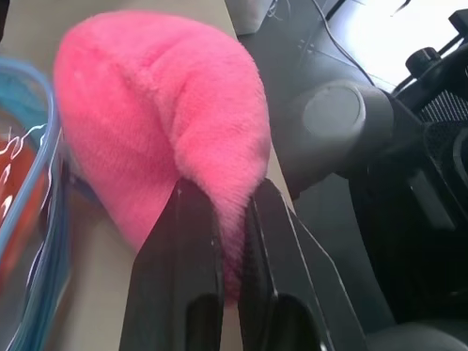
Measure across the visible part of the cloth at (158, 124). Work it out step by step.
Real size ≈ 6.7 cm
Opposite edges: (131, 243), (183, 18)
Apparent size = √((183 - 131)² + (243 - 18)²) = 231 px
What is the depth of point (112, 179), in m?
0.104
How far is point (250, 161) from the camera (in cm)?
7.5
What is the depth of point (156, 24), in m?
0.101
